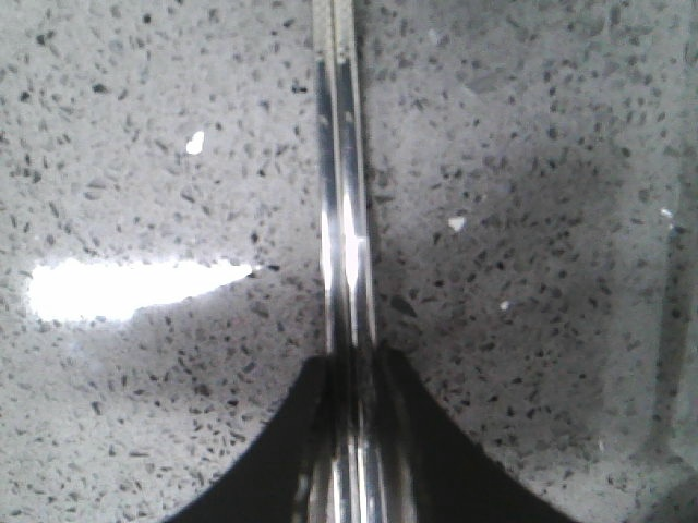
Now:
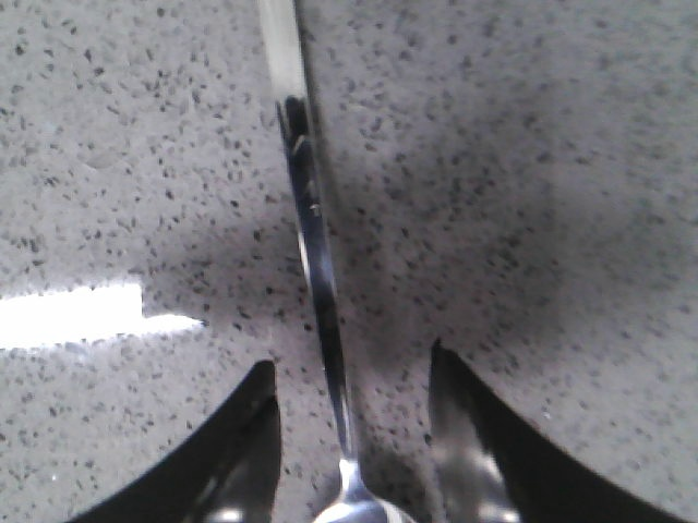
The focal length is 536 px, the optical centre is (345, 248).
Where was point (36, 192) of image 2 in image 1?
[401, 114]
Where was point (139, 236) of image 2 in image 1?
[504, 181]
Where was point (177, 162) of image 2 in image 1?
[569, 95]
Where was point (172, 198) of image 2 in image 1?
[554, 138]
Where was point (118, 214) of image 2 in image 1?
[487, 150]
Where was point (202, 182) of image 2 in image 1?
[593, 122]
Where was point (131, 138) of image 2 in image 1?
[523, 60]
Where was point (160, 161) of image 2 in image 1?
[551, 91]
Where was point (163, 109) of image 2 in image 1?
[568, 27]
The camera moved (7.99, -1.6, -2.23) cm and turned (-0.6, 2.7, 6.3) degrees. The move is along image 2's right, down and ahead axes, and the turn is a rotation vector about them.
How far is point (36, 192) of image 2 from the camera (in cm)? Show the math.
Same point in image 1: (401, 114)
Lens distortion: small
With the camera's turn undone = (401, 114) rotated by (0.6, -2.7, -6.3) degrees = (360, 105)
Parallax in x = 360 - 36 = 324 px
Pixels from centre = 360 - 345 = 15 px
Depth = (focal length * move right - pixels from centre * move ahead) / parallax = (536 * 7.99 - 15 * (-2.23)) / 324 = (4282.64 - (-33.45)) / 324 = 4316.09 / 324 = 13.3 cm
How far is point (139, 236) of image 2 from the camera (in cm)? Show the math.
Same point in image 1: (504, 181)
Lens distortion: small
With the camera's turn undone = (504, 181) rotated by (0.6, -2.7, -6.3) degrees = (469, 161)
Parallax in x = 469 - 139 = 330 px
Pixels from centre = 469 - 345 = 124 px
Depth = (focal length * move right - pixels from centre * move ahead) / parallax = (536 * 7.99 - 124 * (-2.23)) / 330 = (4282.64 - (-276.52)) / 330 = 4559.16 / 330 = 13.8 cm
